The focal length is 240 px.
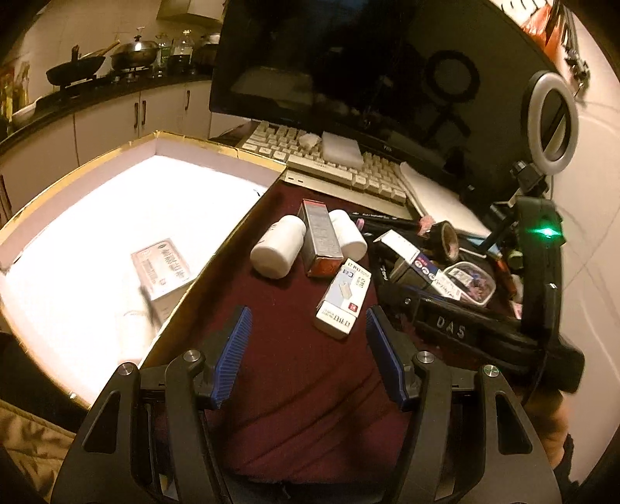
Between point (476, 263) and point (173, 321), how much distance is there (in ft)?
1.23

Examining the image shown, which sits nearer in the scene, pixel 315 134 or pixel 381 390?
pixel 381 390

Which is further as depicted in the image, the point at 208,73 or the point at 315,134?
the point at 208,73

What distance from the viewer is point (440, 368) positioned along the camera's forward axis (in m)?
0.07

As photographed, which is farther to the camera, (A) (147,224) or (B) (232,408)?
(A) (147,224)

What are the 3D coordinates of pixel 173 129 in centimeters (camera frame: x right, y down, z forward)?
(-78.1, -72.1, 109.4)

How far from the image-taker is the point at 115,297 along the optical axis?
0.14m

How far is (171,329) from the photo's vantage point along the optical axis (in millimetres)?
111

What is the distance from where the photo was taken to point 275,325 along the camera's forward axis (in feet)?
0.56

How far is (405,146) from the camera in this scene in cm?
40.5

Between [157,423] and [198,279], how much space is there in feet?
0.31

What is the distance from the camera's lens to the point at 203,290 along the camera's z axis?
0.15 metres

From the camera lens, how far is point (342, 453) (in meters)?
0.11

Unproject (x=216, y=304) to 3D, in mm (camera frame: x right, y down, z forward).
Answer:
(-69, 39, 168)

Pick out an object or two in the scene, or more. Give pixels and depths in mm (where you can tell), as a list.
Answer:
- grey-and-red box [321, 242]: 216 mm
- silver box [163, 268]: 131 mm
- ring light [552, 120]
- red square [353, 308]: 186 mm
- dark red cloth [295, 388]: 140 mm
- large gold-edged white tray [116, 217]: 189 mm

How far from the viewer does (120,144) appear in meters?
0.74

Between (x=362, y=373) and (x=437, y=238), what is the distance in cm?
19.3

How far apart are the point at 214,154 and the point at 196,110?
1354mm
